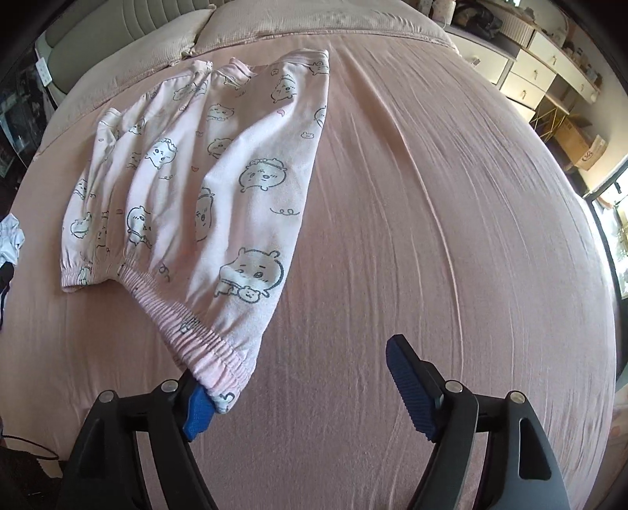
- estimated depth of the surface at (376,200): 197 mm
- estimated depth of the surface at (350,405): 150 mm
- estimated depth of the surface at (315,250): 186 mm
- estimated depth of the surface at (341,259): 183 mm
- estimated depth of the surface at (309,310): 172 mm
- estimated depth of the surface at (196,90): 233 mm
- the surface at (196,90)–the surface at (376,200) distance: 290 mm
